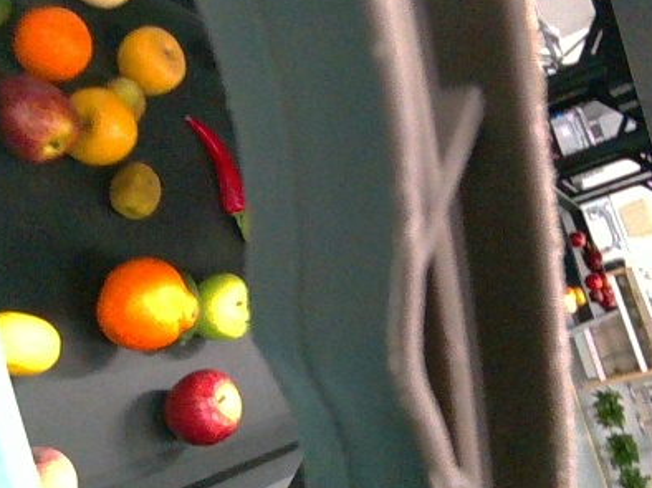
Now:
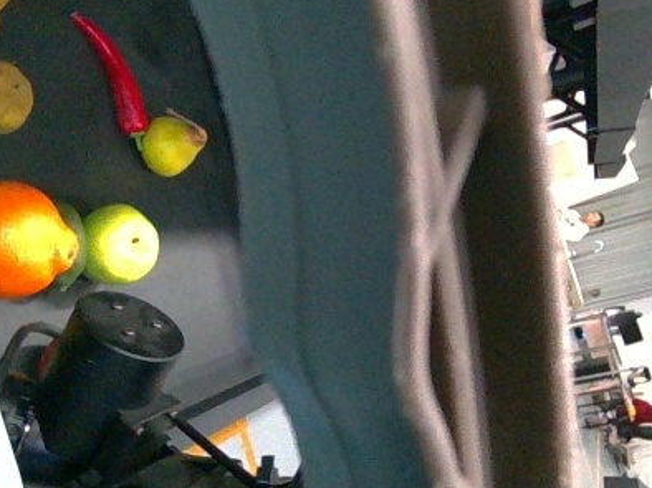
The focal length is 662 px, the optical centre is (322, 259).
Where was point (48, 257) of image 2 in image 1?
[177, 317]
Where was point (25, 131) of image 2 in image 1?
[156, 216]
